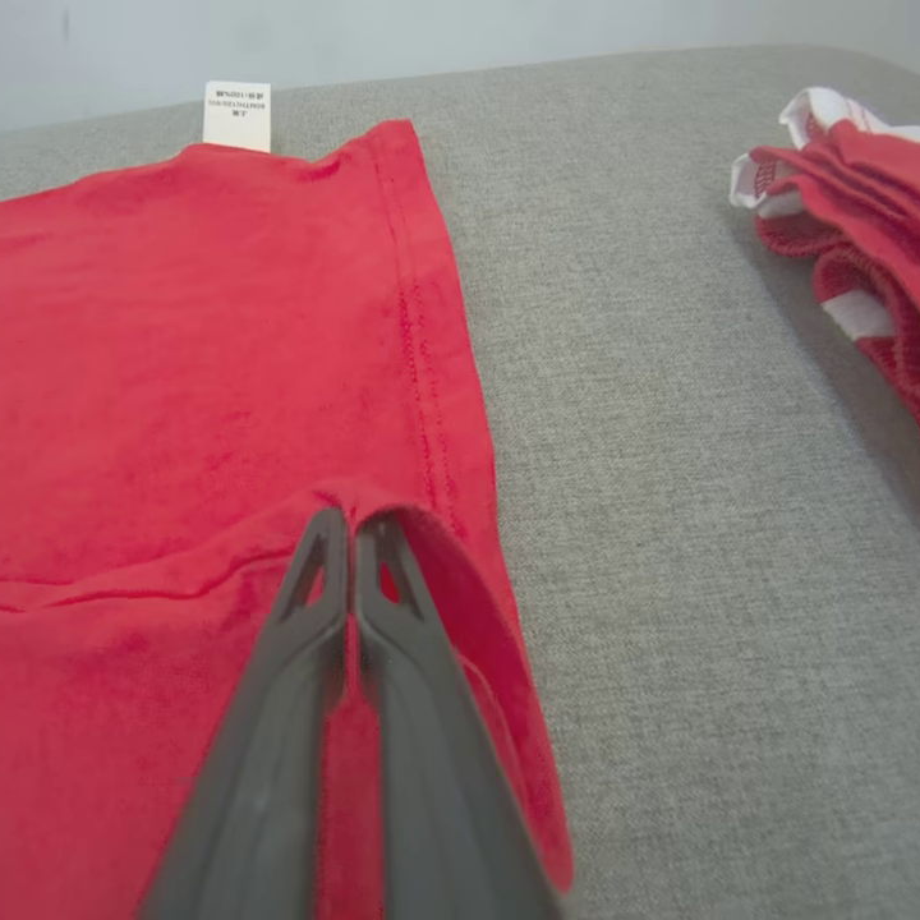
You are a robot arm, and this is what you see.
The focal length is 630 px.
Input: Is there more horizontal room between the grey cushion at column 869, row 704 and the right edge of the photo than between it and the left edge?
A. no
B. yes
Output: A. no
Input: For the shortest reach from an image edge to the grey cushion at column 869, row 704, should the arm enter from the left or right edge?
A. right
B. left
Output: A. right
